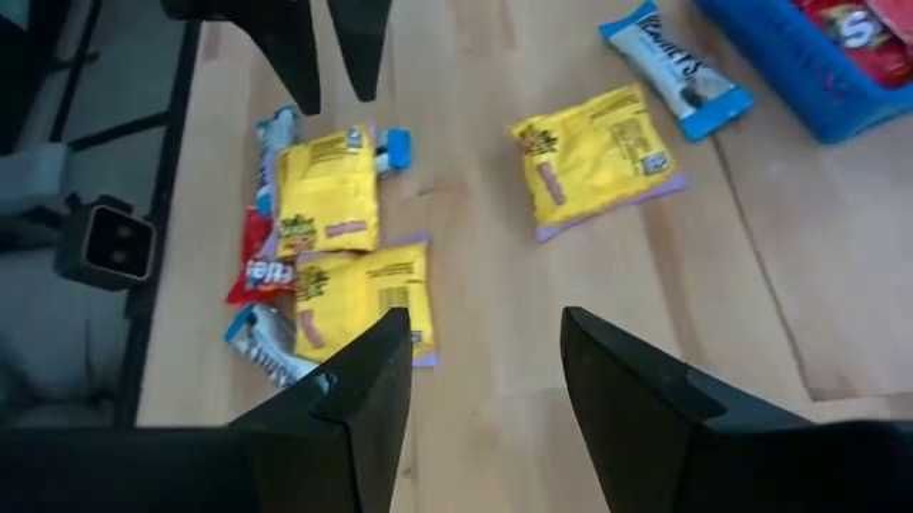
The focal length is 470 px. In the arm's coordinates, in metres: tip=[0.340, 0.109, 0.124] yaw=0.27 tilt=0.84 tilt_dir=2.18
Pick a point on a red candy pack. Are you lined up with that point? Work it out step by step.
Red candy pack: at (267, 272)
Spot straight below the gripper: (570, 396)
Offset right in the image ≈ -0.164 m
Offset up in the image ≈ 0.071 m
Image right, in the arm's axes = (cos(yaw), sin(yaw)) = (cos(0.27), sin(0.27)) = (0.964, 0.267)
Image up, in the arm's axes = (-sin(yaw), cos(yaw)) = (-0.267, 0.964)
Move = offset right * image right + offset up * image up = -0.164 * (0.964, 0.267) + 0.071 * (-0.267, 0.964) = (-0.177, 0.025) m
Target = tip + move = (0.340, 0.109) + (-0.177, 0.025) = (0.163, 0.134) m
Distance to move = sqrt((-0.177)^2 + 0.025^2) = 0.179 m
Lined up (within 0.02 m)? 0.179 >= 0.02, so no
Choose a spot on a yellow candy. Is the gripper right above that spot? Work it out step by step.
Yellow candy: at (597, 157)
Spot straight below the gripper: (570, 396)
Offset right in the image ≈ 0.026 m
Offset up in the image ≈ 0.113 m
Image right, in the arm's axes = (cos(yaw), sin(yaw)) = (cos(0.27), sin(0.27)) = (0.964, 0.267)
Image up, in the arm's axes = (-sin(yaw), cos(yaw)) = (-0.267, 0.964)
Move = offset right * image right + offset up * image up = 0.026 * (0.964, 0.267) + 0.113 * (-0.267, 0.964) = (-0.005, 0.116) m
Target = tip + move = (0.340, 0.109) + (-0.005, 0.116) = (0.335, 0.225) m
Distance to move = sqrt((-0.005)^2 + 0.116^2) = 0.116 m
Lined up (within 0.02 m)? 0.116 >= 0.02, so no
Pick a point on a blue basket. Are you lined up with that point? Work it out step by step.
Blue basket: at (842, 104)
Spot straight below the gripper: (570, 396)
Offset right in the image ≈ 0.126 m
Offset up in the image ≈ 0.108 m
Image right, in the arm's axes = (cos(yaw), sin(yaw)) = (cos(0.27), sin(0.27)) = (0.964, 0.267)
Image up, in the arm's axes = (-sin(yaw), cos(yaw)) = (-0.267, 0.964)
Move = offset right * image right + offset up * image up = 0.126 * (0.964, 0.267) + 0.108 * (-0.267, 0.964) = (0.093, 0.138) m
Target = tip + move = (0.340, 0.109) + (0.093, 0.138) = (0.433, 0.247) m
Distance to move = sqrt(0.093^2 + 0.138^2) = 0.166 m
Lined up (within 0.02 m)? 0.166 >= 0.02, so no
